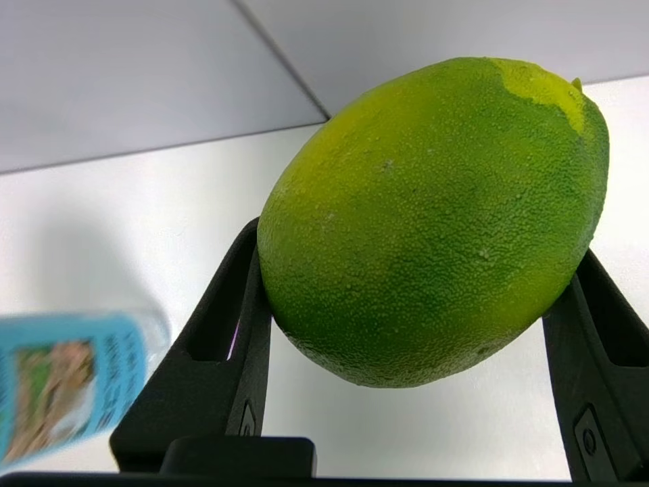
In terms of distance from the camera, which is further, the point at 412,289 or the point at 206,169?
the point at 206,169

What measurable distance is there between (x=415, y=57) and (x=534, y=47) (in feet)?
0.159

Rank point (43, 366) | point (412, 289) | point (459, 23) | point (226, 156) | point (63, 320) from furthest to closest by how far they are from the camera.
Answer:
point (226, 156), point (63, 320), point (43, 366), point (459, 23), point (412, 289)

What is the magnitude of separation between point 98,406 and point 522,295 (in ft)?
0.644

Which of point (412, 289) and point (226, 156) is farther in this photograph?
point (226, 156)

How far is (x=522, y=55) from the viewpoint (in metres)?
0.176

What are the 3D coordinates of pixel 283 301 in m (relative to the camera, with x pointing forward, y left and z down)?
(0.091, 0.008, 0.012)

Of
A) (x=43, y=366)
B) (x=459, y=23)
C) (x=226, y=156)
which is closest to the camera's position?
(x=459, y=23)

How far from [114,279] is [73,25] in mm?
158

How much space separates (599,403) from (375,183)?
0.182ft

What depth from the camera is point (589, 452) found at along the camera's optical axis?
0.075 metres

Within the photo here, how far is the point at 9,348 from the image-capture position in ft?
0.556

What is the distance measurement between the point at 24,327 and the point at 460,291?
18.0cm

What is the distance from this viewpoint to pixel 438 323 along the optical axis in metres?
0.076

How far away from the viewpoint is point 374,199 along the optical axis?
3.06 inches

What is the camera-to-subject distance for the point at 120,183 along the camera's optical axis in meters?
0.281

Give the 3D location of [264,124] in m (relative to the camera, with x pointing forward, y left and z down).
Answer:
(0.240, 0.032, -0.064)

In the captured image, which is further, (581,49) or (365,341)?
(581,49)

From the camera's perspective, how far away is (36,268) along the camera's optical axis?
0.292 metres

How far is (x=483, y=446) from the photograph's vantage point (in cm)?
20.0

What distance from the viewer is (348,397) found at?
22.2 cm

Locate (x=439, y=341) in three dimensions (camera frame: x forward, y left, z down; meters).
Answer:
(0.078, -0.021, 0.018)
